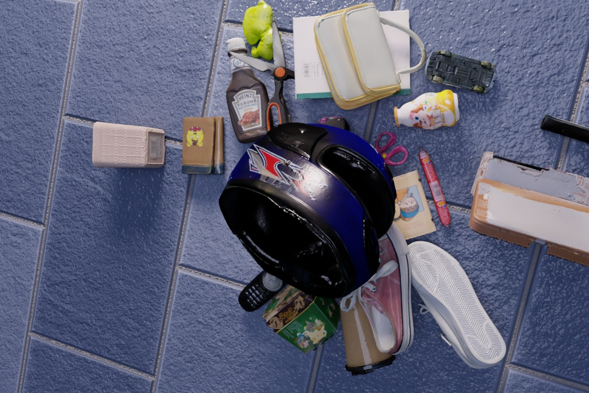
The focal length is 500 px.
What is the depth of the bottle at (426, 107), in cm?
86.6
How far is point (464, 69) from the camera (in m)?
0.845
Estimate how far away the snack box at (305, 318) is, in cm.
92.5
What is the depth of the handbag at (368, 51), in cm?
86.6
